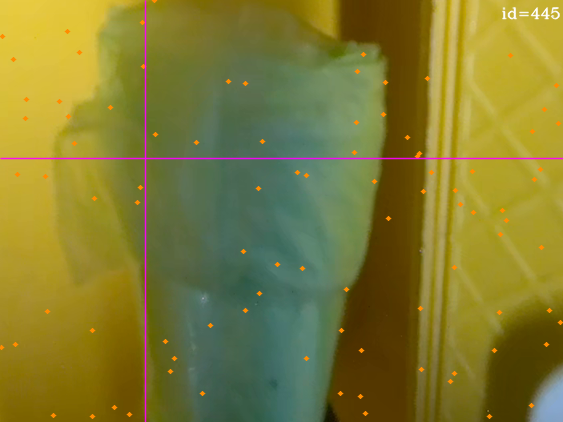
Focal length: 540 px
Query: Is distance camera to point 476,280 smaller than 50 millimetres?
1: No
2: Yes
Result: 1
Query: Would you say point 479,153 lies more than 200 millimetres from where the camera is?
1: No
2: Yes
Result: 1
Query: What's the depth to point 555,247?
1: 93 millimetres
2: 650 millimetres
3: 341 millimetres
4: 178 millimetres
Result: 1
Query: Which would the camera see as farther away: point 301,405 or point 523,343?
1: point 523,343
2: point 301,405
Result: 1
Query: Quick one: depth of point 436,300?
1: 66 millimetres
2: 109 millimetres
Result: 2
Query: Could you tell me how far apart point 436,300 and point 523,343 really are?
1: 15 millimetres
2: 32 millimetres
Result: 1
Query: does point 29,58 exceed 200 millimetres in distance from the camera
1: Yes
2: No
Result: 2
